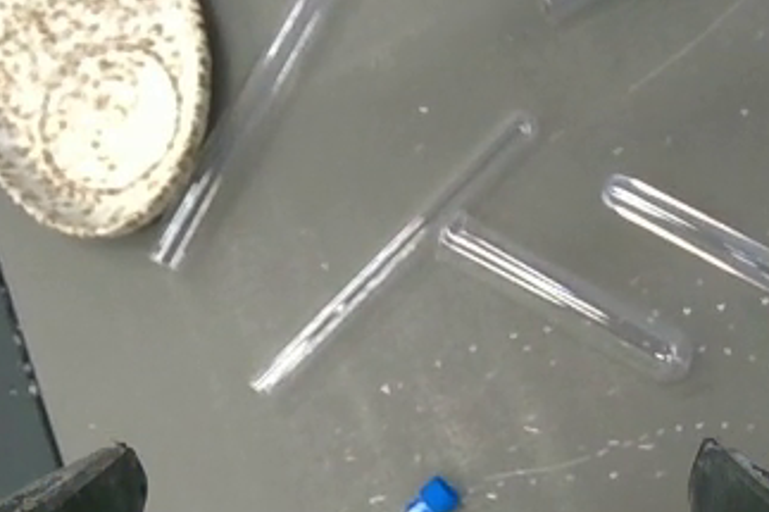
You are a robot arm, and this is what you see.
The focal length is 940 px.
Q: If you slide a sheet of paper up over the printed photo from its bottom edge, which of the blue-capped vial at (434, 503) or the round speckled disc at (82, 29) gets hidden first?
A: The blue-capped vial.
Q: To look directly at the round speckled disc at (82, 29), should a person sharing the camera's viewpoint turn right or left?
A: Left.
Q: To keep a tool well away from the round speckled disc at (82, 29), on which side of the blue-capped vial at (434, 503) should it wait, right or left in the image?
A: Right.
